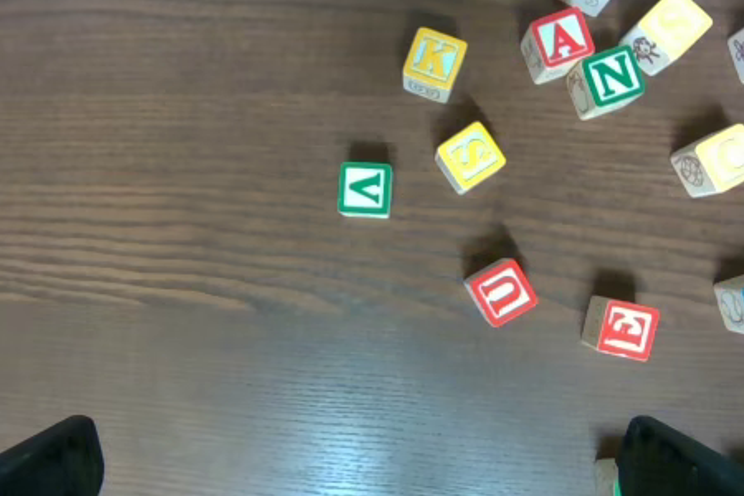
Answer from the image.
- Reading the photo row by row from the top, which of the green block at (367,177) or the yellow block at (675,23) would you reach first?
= the yellow block
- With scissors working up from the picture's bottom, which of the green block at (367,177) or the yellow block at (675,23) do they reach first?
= the green block
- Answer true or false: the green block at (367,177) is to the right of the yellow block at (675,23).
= false
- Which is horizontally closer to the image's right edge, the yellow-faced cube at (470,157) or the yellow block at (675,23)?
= the yellow block
